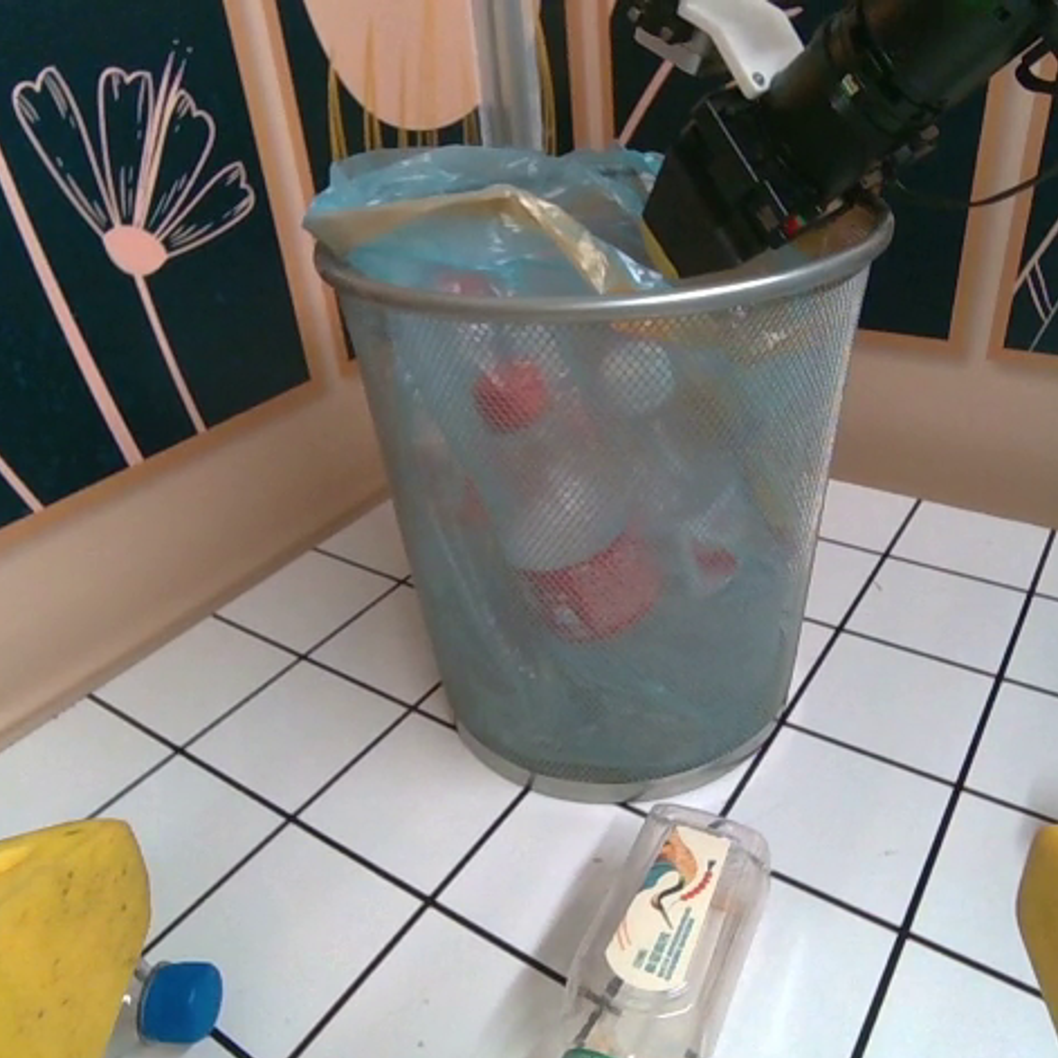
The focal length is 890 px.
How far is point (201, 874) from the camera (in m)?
0.456
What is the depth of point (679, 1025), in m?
0.333
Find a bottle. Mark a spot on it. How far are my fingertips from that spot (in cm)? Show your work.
Where the fingertips would meet: pixel (581, 867), depth ≈ 9.4 cm
Bottle: pixel (670, 937), depth ≈ 34.6 cm
Forward = object depth − fingertip depth = 34.6 − 9.4 = 25.2 cm
Right of the fingertips ≈ 3.8 cm
Down from the fingertips ≈ 12.0 cm
Distance = √(forward² + right² + down²) = √(25.2² + 3.8² + 12.0²) = 28.2 cm
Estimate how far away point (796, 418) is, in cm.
37.2
